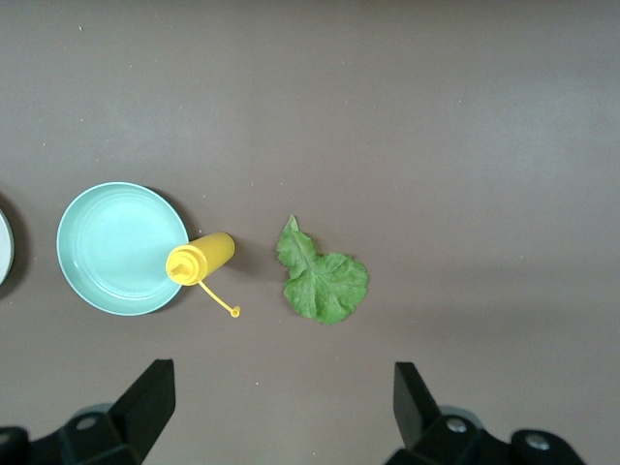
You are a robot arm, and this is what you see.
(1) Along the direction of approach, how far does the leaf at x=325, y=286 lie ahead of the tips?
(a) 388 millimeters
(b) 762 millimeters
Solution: a
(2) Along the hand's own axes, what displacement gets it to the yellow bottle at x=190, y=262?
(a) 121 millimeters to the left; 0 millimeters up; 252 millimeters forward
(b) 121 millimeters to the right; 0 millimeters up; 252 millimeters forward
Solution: a
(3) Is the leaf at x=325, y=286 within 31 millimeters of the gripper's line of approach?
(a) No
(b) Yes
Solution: a
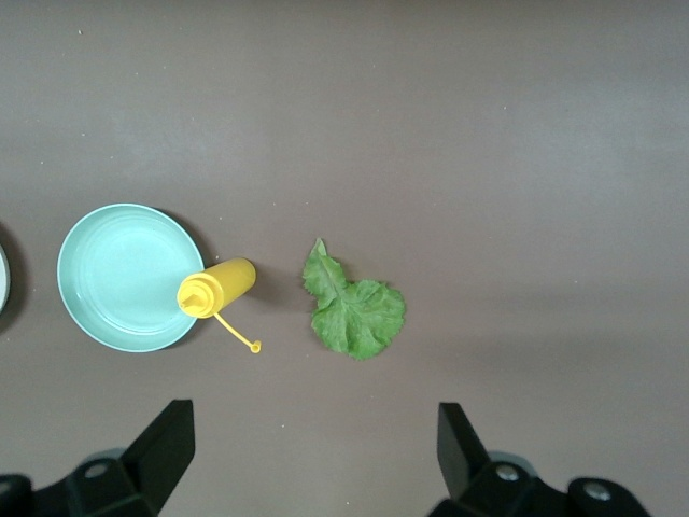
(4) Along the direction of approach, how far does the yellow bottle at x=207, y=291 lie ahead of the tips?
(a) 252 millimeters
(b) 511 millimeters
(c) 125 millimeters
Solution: a
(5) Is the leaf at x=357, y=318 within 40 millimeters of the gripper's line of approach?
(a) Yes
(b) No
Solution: b
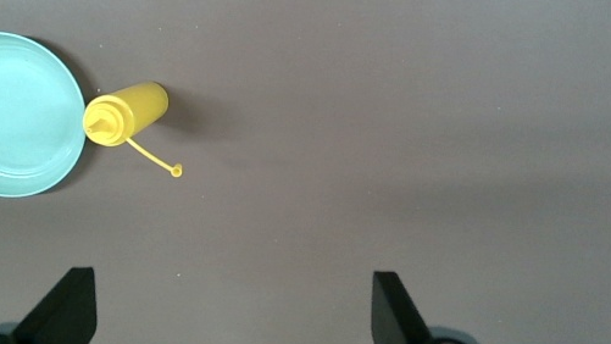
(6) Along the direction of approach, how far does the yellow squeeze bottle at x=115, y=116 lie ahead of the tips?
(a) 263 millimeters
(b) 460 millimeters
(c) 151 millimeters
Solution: a
